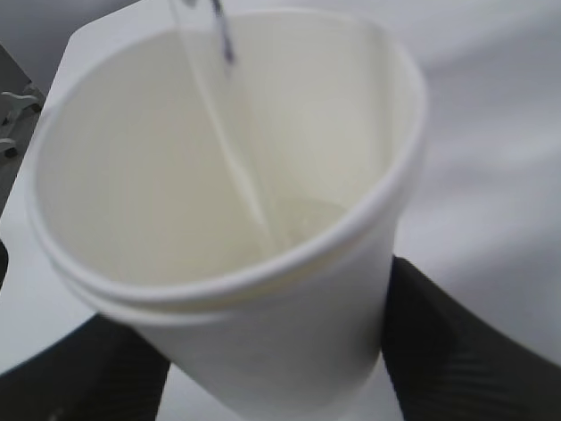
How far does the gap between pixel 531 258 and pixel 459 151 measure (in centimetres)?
8.1

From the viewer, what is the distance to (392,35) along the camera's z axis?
372mm

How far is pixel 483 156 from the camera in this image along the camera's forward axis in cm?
25.2

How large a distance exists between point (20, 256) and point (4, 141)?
174.0cm

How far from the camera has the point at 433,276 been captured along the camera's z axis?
0.698ft

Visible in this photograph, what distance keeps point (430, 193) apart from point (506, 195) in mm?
38

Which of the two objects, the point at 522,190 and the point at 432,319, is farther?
the point at 522,190

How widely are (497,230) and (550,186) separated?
0.127 ft

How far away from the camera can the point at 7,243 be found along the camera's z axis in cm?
34.7

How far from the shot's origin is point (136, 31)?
1.945 feet

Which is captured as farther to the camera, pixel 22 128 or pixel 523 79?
pixel 22 128

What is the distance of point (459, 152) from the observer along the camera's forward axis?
0.852 ft

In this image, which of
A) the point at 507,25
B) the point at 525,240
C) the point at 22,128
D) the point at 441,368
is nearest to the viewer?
the point at 441,368

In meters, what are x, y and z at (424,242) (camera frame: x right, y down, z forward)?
(0.075, 0.016, 0.227)

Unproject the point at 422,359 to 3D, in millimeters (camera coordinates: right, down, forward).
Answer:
(31, 33, 98)

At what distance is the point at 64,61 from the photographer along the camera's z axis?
0.601 metres

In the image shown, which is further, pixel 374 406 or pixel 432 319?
pixel 374 406

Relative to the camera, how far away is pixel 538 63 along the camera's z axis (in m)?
0.290

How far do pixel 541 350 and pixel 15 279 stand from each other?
12.68 inches

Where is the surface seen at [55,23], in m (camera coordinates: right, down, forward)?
(-0.421, -0.350, 0.816)

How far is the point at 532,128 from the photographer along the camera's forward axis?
25.4 cm

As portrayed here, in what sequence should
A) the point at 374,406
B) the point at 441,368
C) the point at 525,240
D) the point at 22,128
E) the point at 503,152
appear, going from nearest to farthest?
the point at 441,368 → the point at 374,406 → the point at 525,240 → the point at 503,152 → the point at 22,128
